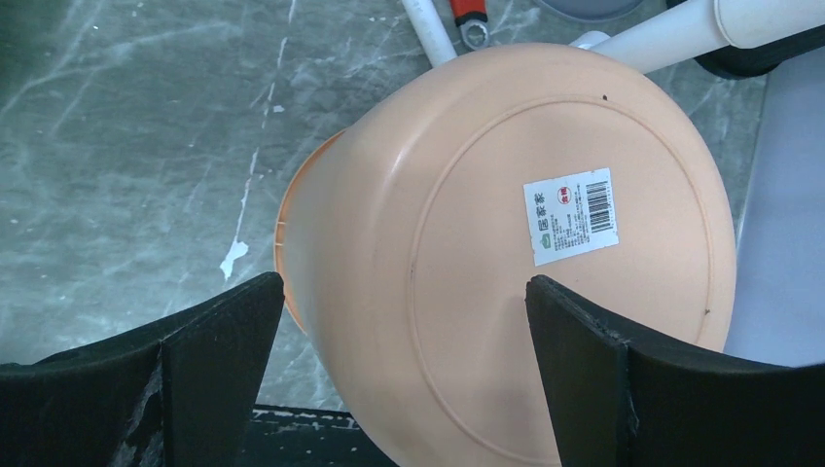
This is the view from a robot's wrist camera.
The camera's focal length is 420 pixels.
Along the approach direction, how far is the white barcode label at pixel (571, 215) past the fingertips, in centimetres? Approx. 2.8cm.
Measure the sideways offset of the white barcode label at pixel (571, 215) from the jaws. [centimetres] Roughly 6.4cm to the right for the white barcode label at pixel (571, 215).
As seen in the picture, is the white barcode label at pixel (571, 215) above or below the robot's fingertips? The white barcode label at pixel (571, 215) appears above the robot's fingertips in the picture.
